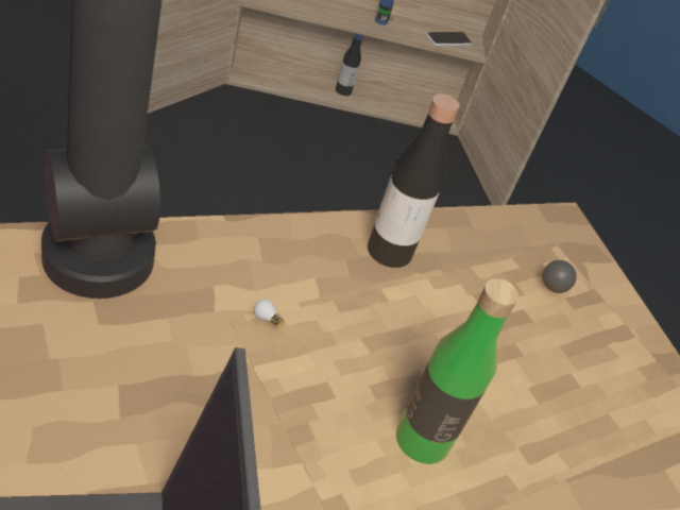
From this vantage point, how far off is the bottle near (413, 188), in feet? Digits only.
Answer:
3.2
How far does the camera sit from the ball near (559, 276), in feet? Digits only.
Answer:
3.5
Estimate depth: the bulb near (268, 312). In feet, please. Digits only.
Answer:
3.1
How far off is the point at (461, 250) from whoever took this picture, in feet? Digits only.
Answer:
3.6
